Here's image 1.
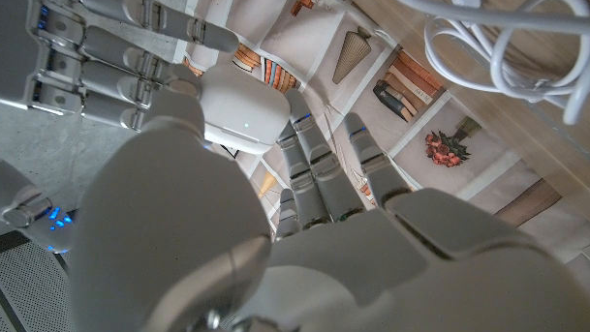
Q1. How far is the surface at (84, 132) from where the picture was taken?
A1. 891 millimeters.

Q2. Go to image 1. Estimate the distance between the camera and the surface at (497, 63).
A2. 135 millimeters.

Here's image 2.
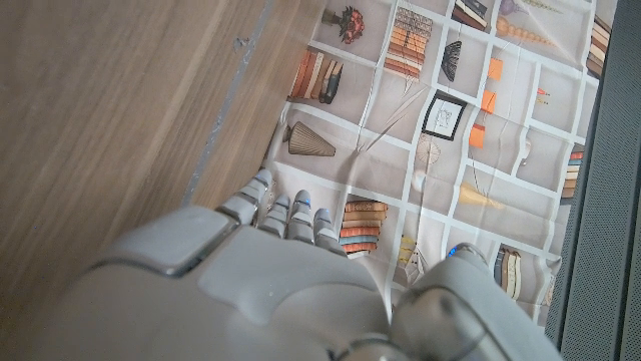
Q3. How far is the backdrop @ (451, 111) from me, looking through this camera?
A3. 608 millimeters.

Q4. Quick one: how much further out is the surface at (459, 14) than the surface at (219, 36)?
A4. 415 millimeters.

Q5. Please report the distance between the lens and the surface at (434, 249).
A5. 559 millimeters.

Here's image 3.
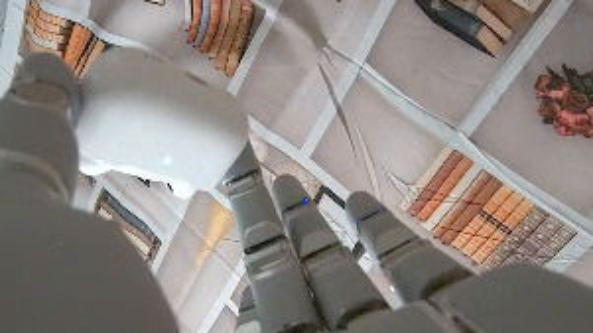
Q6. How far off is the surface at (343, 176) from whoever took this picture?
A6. 689 millimeters.

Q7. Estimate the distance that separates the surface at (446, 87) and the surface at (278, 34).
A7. 244 millimeters.

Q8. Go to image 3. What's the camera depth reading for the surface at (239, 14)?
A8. 704 millimeters.

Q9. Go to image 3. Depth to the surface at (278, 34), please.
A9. 684 millimeters.

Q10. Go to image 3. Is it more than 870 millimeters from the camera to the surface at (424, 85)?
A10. No.

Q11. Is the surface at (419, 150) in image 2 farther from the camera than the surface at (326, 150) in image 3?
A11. No.

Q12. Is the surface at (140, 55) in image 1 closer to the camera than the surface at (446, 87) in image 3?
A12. Yes.

